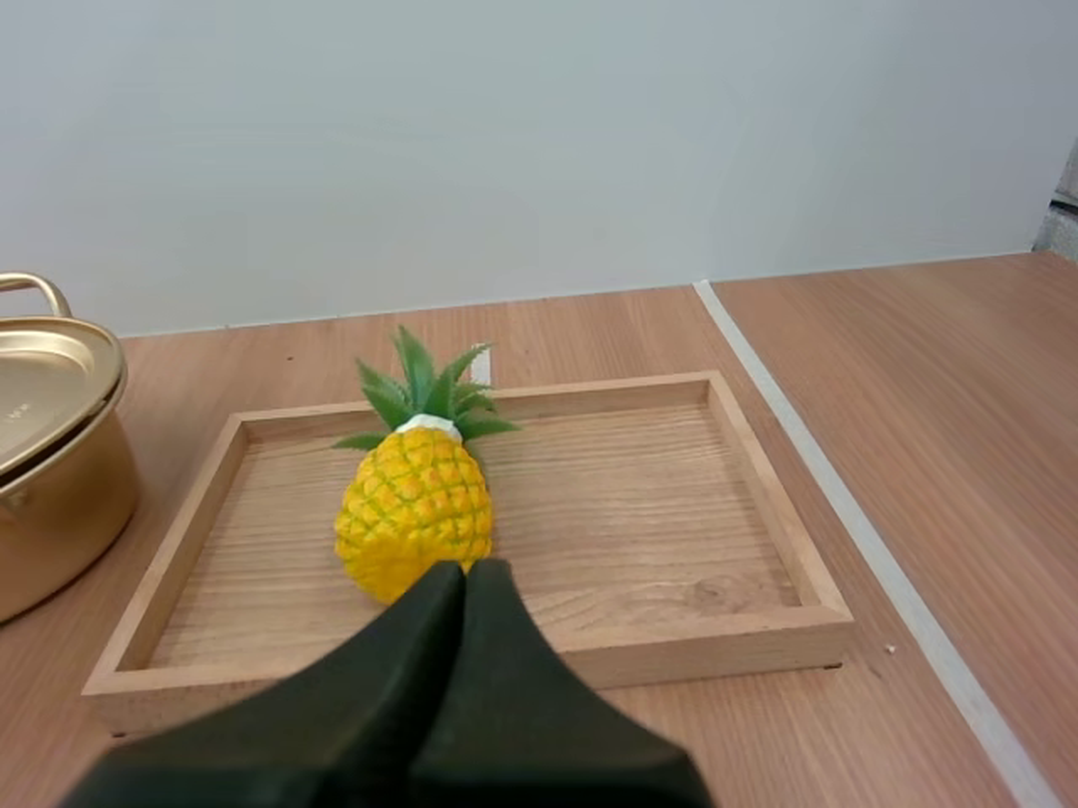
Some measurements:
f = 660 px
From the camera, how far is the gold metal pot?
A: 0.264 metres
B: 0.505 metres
A
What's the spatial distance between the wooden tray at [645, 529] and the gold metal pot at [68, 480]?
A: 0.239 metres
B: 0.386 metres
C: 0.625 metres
A
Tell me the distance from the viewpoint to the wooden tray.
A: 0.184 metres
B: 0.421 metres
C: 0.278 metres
C
